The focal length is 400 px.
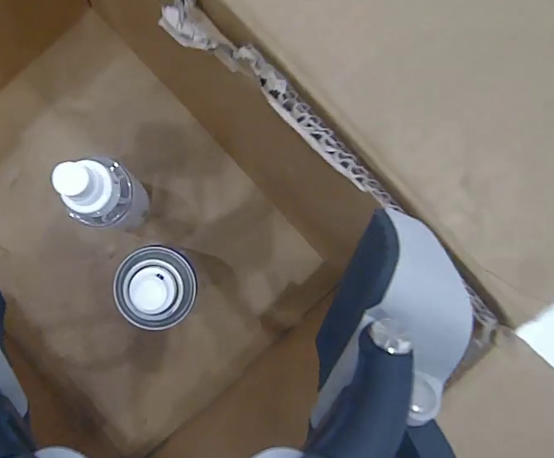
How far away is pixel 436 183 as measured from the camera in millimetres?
156

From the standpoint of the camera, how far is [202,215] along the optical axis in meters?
0.294

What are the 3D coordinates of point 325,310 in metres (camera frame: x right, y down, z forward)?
(0.032, 0.059, 0.295)

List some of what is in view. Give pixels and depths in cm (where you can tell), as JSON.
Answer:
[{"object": "white cap", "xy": [97, 192], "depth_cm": 16.3}, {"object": "white nozzle", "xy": [153, 291]}]

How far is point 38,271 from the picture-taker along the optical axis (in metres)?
0.274

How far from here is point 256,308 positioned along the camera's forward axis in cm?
30.1

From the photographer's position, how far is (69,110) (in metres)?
0.274

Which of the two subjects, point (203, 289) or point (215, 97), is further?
point (203, 289)

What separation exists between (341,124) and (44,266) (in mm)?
242

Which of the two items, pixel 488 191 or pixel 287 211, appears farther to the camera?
pixel 287 211

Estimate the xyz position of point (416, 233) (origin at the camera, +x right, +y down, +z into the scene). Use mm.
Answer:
(31, 2, 98)

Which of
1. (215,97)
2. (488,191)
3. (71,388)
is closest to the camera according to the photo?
(488,191)

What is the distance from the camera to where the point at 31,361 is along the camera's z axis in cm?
27.5

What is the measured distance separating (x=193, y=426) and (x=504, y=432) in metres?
0.196

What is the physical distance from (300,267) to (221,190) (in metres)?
0.081

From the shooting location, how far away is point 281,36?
0.481 feet

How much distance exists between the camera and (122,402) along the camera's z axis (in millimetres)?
287

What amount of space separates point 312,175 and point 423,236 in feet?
0.330
